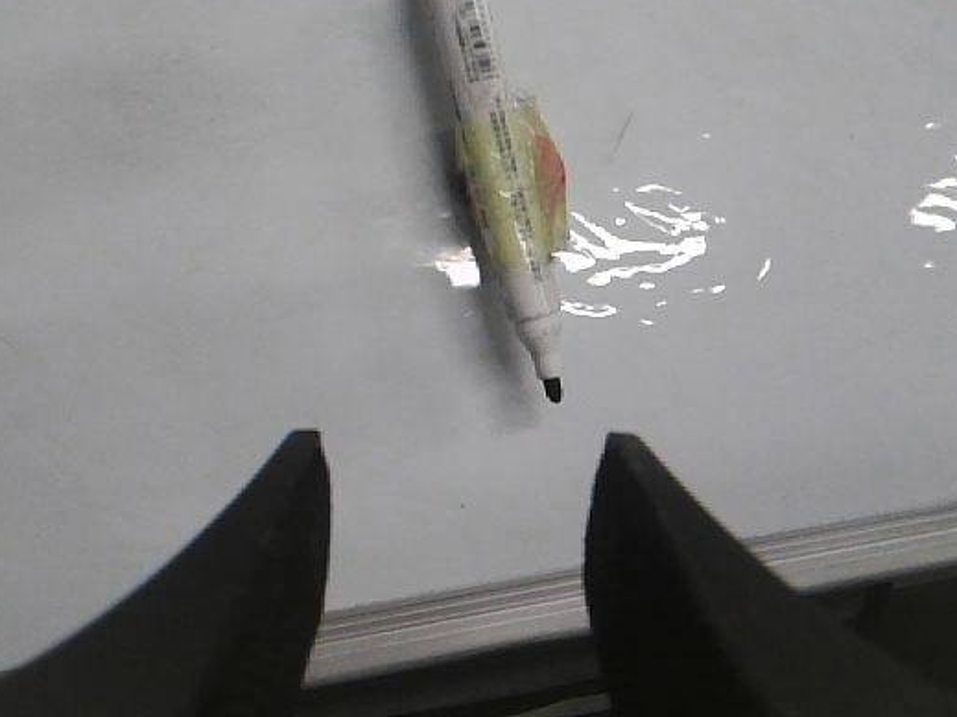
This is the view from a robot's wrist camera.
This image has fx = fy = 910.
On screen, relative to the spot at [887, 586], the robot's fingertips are higher.
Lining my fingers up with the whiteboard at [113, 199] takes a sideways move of 4 inches left.
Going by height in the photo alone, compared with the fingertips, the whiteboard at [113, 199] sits higher.
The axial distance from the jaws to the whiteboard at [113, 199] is 6 inches.
